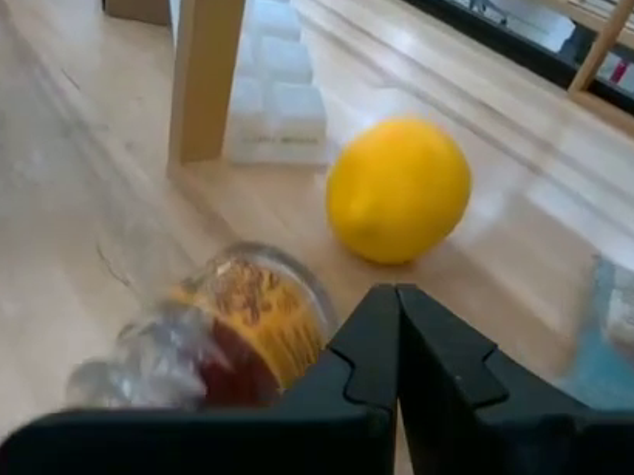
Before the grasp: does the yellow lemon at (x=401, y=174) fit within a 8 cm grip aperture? Yes.
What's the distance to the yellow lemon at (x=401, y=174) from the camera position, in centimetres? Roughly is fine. 17
